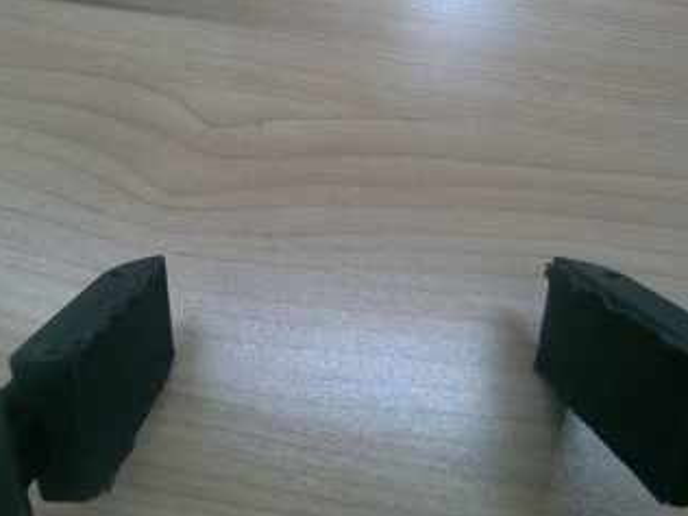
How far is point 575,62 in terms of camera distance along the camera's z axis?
0.152 meters

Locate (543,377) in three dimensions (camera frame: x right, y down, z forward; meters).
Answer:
(0.043, 0.026, 0.104)

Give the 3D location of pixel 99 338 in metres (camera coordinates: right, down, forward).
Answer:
(-0.034, 0.011, 0.063)

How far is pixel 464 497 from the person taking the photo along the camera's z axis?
92mm

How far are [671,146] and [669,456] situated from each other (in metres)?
0.105

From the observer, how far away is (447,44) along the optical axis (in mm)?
153

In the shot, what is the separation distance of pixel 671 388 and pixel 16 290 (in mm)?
127

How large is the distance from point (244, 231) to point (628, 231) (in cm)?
9.6

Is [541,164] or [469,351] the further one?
[541,164]

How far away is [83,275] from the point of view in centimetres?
10.9

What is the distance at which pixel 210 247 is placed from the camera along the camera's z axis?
0.114 metres

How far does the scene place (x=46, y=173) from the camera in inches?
4.81

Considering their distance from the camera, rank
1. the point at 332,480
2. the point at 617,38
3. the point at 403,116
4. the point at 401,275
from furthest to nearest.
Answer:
the point at 617,38, the point at 403,116, the point at 401,275, the point at 332,480

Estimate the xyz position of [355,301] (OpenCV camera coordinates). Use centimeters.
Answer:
(0.3, 1.0, 11.0)

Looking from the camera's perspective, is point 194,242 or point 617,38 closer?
point 194,242

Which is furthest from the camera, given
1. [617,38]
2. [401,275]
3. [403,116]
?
[617,38]

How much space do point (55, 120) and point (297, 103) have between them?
7.0 cm

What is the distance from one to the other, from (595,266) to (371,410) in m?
0.050

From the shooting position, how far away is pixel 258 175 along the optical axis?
125 mm

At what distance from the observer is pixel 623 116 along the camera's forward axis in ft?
0.466

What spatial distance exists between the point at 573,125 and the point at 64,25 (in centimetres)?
16.4

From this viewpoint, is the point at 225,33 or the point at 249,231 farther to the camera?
the point at 225,33

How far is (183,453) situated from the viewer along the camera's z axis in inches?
3.62
